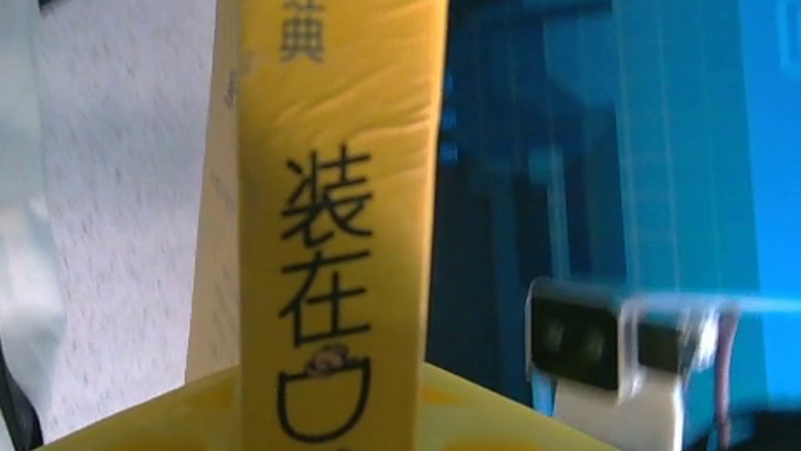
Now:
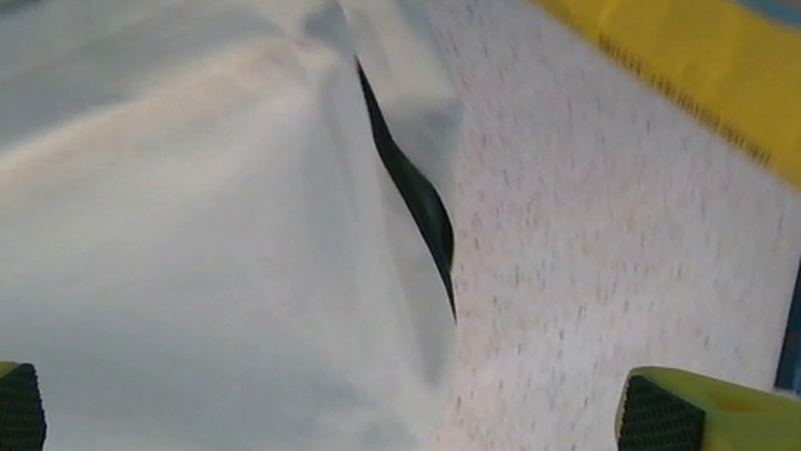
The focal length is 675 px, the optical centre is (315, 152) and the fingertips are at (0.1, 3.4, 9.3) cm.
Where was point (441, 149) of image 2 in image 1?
[43, 364]
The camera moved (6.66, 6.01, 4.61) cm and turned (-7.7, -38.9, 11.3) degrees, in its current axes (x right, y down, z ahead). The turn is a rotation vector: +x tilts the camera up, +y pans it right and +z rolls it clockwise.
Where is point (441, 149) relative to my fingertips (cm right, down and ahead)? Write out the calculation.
Match in image 1: (43, 364)
Lens distortion: small
With the camera's turn undone = (43, 364) rotated by (7.7, 38.9, -11.3) degrees = (556, 264)
Disparity in x = 556 − 441 = 115 px
Pixels from centre = 556 − 315 = 241 px
Depth = (focal length × move right − pixels from centre × move ahead) ÷ disparity = (675 × 6.66 − 241 × 4.61) ÷ 115 = (4495.5 − 1111.01) ÷ 115 = 3384.49 ÷ 115 = 29.4 cm
Right of the camera = (x − centre x) × depth ÷ focal length = (441 − 315) × 29.4 ÷ 675 = 5.5 cm
Down from the camera = (y − centre y) × depth ÷ focal length = (149 − 152) × 29.4 ÷ 675 = -0.1 cm
From the fingertips = (right, down, depth) − fingertips = (5.5, -0.1, 29.4) − (0.1, 3.4, 9.3) = (5.4, -3.5, 20.1) cm
Between the fingers? no
